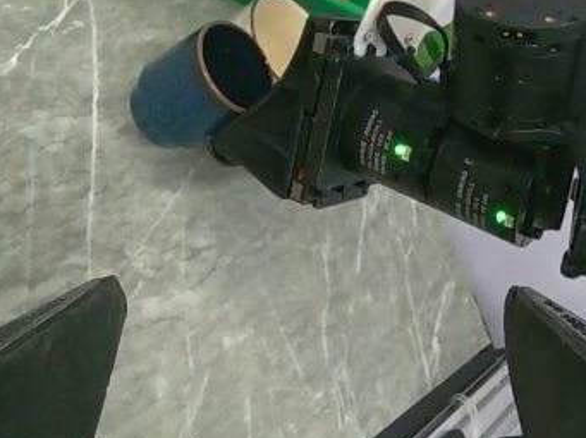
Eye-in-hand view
### how long the mug near (181,97) in real life
Tell me briefly.
Probably 9.7 centimeters.

### Is the width of the mug near (181,97) above 11 centimeters?
no

